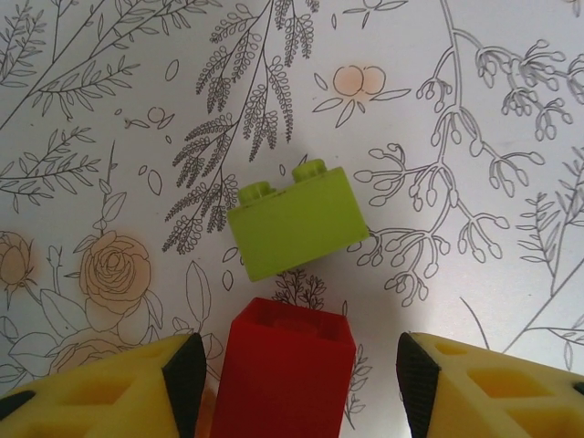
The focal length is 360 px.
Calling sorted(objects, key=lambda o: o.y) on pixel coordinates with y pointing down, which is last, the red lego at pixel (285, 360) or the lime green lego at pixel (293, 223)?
The red lego
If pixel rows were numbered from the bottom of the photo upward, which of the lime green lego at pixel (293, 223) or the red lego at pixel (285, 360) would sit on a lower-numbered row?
The red lego
